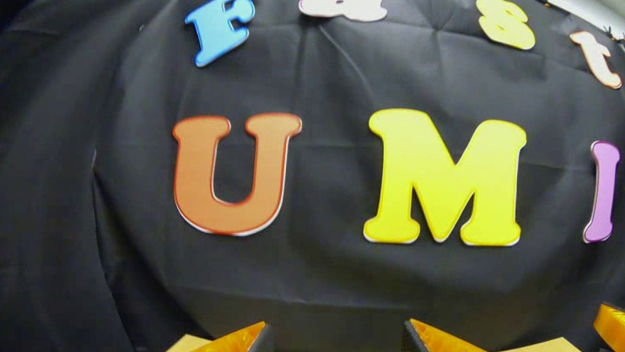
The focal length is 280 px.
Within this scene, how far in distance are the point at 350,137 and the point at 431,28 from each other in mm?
396

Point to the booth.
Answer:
[60, 186]

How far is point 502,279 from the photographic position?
435 millimetres

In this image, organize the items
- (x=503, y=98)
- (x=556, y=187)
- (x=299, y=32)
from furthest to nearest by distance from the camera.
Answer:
(x=299, y=32), (x=503, y=98), (x=556, y=187)

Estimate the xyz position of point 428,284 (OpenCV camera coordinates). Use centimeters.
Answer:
(23.5, 24.4, 46.7)

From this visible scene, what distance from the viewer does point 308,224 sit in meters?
0.53

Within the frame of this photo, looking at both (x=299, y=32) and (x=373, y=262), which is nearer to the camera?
(x=373, y=262)

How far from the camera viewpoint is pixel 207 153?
0.57m

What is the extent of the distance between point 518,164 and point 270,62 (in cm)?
61.5

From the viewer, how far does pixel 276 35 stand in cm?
58.5

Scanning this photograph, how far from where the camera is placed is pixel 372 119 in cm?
52.4

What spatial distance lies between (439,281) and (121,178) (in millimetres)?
783

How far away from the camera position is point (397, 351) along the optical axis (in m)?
0.47

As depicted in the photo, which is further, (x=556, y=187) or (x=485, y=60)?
(x=485, y=60)

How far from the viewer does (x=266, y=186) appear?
547 millimetres

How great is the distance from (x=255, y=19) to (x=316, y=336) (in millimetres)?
901

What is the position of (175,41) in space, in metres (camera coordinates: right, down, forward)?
(-0.404, -0.457, 0.614)

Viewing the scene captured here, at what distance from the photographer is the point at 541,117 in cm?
45.9
